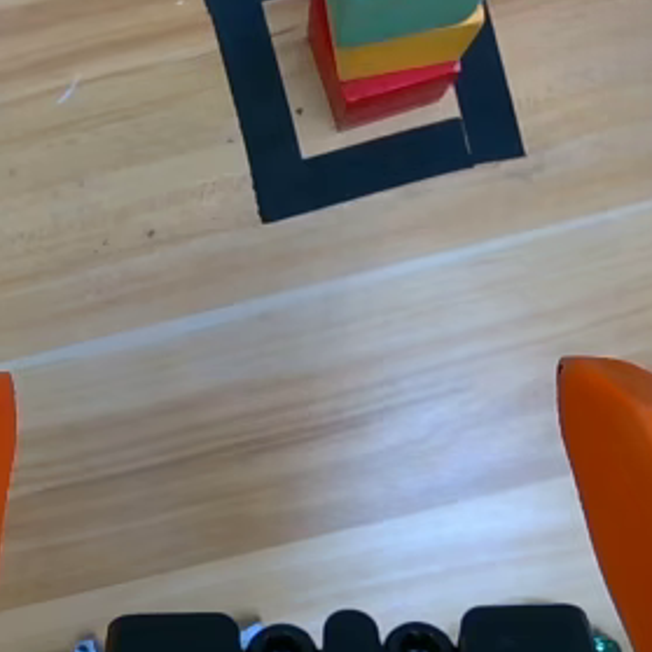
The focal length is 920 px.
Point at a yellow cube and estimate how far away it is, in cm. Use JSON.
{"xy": [433, 47], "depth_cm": 28.4}
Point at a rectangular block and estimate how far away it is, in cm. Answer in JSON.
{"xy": [377, 96], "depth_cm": 31.1}
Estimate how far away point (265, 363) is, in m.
0.345
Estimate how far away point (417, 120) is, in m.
0.345
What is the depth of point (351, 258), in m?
0.345
